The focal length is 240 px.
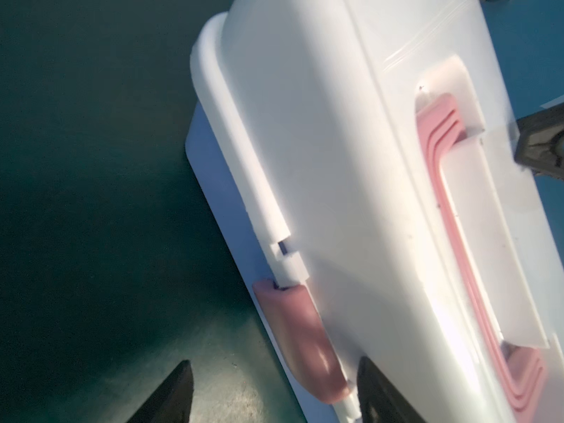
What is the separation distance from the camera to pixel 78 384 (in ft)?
0.352

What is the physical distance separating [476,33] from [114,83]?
0.653 feet

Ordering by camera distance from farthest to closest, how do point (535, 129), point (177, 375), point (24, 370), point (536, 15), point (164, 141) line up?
point (536, 15)
point (164, 141)
point (535, 129)
point (24, 370)
point (177, 375)

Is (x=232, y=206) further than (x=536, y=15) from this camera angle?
No

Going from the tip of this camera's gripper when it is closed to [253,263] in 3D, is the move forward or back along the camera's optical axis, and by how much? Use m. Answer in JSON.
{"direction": "forward", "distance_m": 0.049}

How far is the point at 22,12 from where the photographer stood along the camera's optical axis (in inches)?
5.07

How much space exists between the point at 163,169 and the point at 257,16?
0.105 metres

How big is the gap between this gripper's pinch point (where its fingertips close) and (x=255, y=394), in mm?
85

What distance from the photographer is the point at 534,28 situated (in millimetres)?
462

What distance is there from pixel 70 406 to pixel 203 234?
0.333ft

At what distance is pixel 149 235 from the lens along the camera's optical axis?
0.453 ft

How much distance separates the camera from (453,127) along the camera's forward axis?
0.105 metres

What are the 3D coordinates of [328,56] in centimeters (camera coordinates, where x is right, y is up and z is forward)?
(1.2, 3.9, 6.7)

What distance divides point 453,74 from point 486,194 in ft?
0.164

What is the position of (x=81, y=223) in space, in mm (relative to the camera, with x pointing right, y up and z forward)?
(-107, -6, 122)

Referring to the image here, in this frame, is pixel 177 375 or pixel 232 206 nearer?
pixel 177 375

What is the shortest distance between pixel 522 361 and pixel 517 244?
51 mm

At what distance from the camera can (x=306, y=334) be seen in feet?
0.316

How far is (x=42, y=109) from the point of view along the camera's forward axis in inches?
4.88

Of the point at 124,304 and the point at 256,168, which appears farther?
the point at 124,304

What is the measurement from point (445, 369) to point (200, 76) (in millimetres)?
128

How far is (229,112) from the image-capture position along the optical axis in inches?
3.72

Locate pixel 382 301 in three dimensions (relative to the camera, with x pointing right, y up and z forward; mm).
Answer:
(33, -28, 76)

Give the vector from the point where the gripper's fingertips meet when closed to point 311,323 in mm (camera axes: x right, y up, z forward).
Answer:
(16, 13, 7)

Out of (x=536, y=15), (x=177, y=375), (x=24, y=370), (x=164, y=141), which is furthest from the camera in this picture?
(x=536, y=15)

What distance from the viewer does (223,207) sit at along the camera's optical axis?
0.142 meters

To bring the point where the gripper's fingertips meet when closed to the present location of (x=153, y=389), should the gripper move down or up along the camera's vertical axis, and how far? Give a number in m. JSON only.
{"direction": "down", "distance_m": 0.035}
